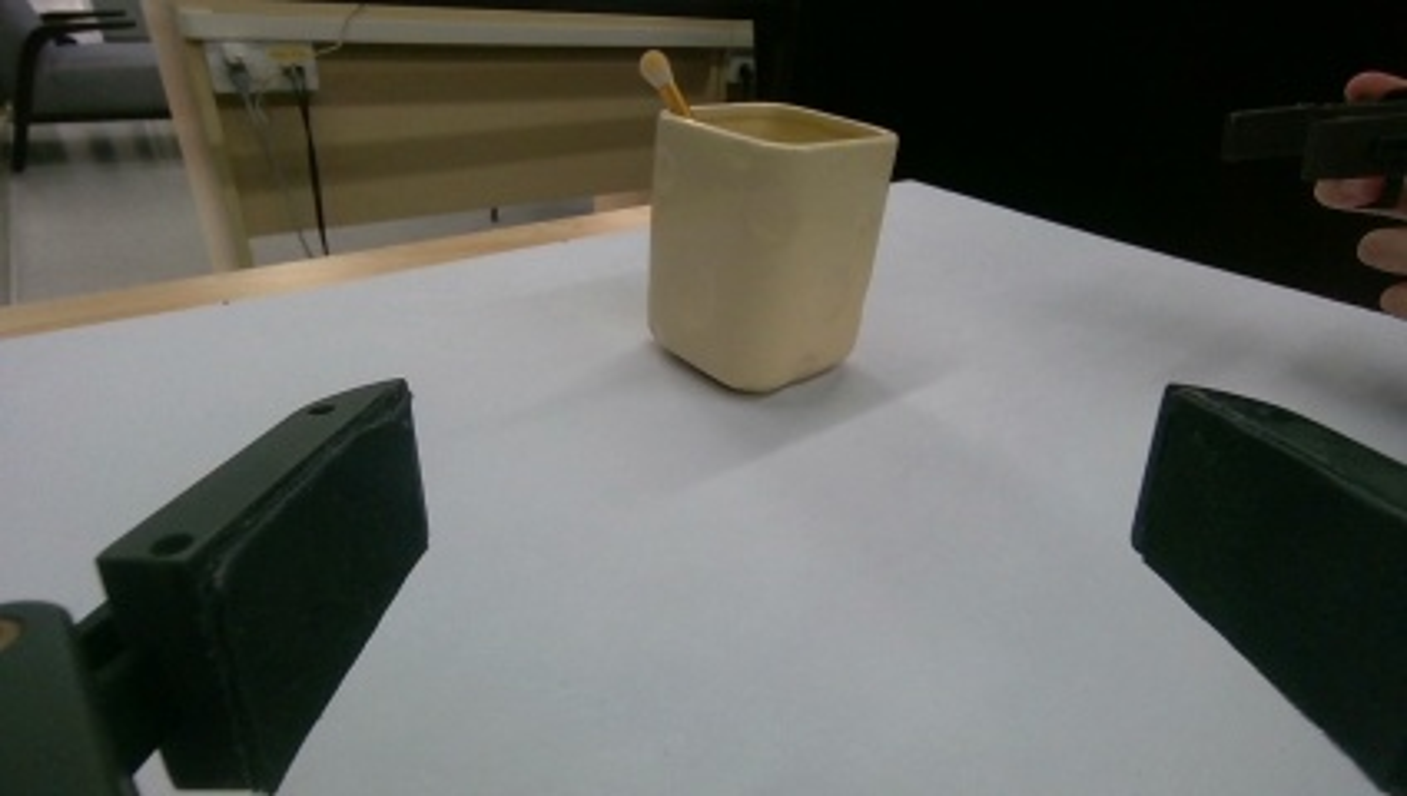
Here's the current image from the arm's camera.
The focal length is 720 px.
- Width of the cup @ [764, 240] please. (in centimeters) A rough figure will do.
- About 10 cm across.
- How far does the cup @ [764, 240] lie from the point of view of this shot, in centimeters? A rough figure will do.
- I'd estimate 28 cm.
